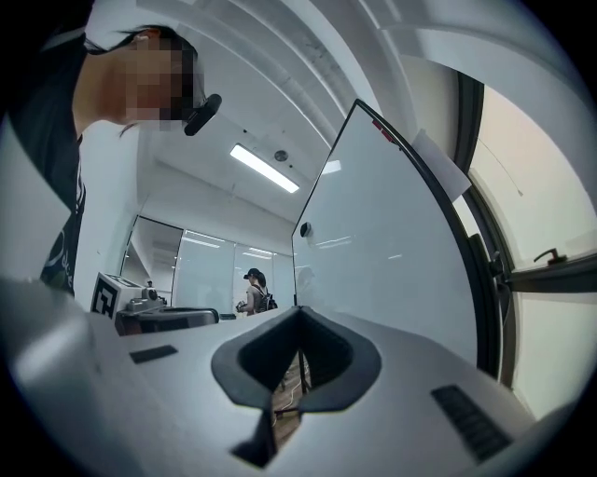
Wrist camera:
Input: From this vantage point, how far off is the surface at x=230, y=248, in cm? Number only.
Output: 277.6
Input: Point to the board.
Output: x=392, y=252
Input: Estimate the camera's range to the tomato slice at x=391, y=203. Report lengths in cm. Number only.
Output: Tomato slice not visible
